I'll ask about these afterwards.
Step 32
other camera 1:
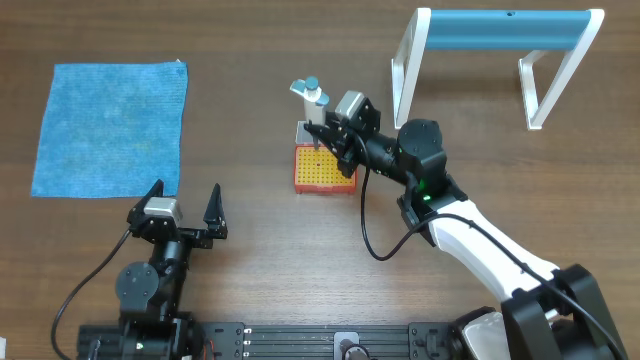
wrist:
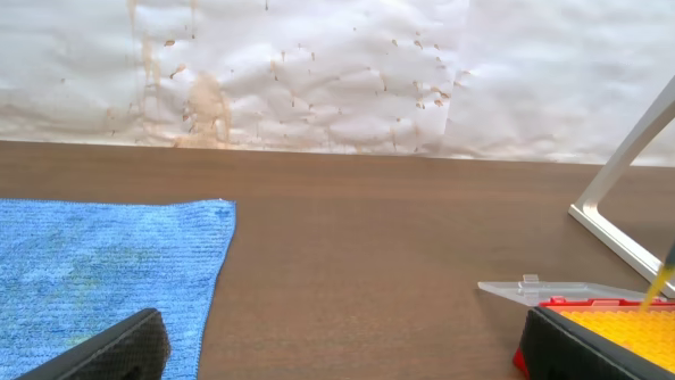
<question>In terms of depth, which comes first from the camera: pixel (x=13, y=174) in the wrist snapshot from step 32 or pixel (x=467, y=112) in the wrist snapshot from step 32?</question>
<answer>pixel (x=13, y=174) in the wrist snapshot from step 32</answer>
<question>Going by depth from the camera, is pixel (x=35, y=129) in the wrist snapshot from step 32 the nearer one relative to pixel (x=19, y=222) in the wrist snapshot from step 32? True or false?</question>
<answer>false</answer>
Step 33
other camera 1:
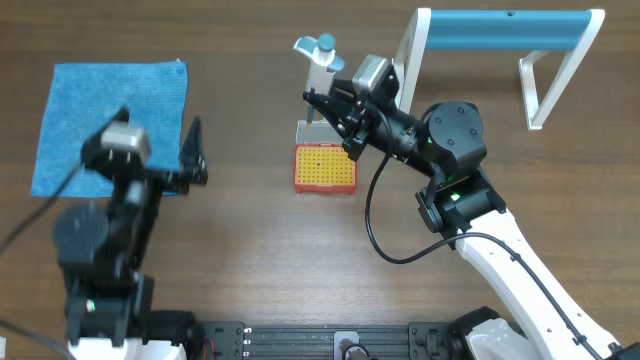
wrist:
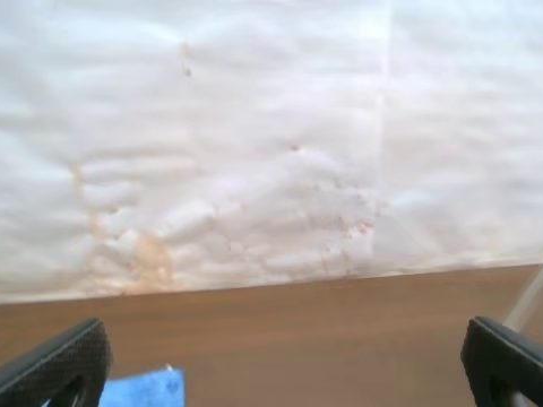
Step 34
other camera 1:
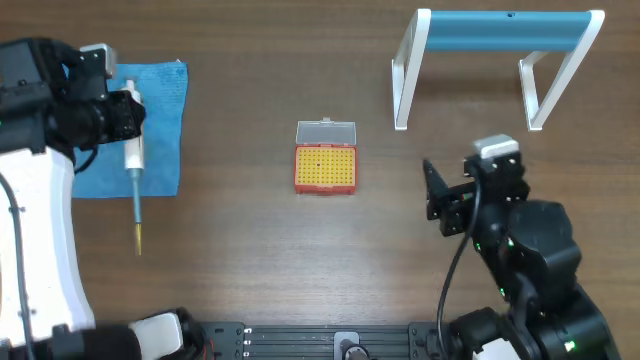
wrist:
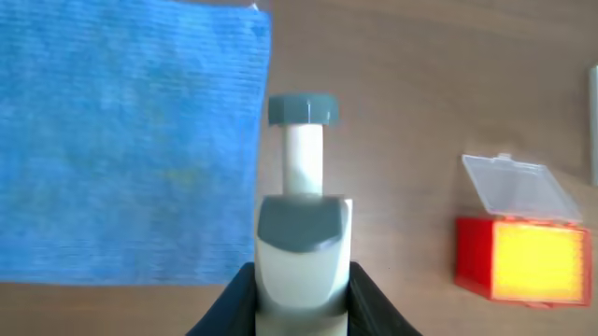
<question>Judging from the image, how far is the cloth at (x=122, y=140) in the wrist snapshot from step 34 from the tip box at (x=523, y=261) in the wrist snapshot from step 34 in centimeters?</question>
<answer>44.5 centimetres</answer>
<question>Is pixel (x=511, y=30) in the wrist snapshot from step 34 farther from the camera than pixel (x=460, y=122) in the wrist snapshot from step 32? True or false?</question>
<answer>false</answer>
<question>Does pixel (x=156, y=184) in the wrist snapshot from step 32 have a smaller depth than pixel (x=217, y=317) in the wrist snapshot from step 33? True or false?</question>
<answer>true</answer>
